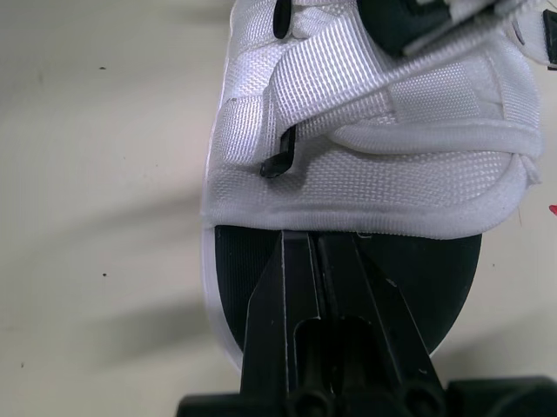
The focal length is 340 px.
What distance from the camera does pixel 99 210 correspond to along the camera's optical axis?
11.1 cm

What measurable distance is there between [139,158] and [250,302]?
0.079 m

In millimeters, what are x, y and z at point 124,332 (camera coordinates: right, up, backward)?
(-45, -36, -99)

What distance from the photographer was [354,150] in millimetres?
88

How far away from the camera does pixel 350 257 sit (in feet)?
0.246

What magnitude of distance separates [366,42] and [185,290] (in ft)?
0.276

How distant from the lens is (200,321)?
10.2cm

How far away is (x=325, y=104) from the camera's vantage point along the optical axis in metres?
0.076

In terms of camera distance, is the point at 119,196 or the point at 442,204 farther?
the point at 119,196

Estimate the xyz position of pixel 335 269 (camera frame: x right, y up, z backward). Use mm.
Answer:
(12, -12, -71)

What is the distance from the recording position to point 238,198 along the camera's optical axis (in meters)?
0.102

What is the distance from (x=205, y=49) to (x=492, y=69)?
111 millimetres

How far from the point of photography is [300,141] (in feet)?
0.292

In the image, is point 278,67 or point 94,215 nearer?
point 278,67

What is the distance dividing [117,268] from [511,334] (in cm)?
13.8

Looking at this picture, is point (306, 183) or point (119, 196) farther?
point (119, 196)

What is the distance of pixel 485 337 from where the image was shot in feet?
0.386

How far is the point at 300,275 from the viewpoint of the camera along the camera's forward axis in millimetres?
71

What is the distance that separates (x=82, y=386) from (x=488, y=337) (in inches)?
5.15

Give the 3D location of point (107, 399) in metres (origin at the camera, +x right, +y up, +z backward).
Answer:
(-0.046, -0.051, -0.091)

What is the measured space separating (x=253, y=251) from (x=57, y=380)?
0.208 feet
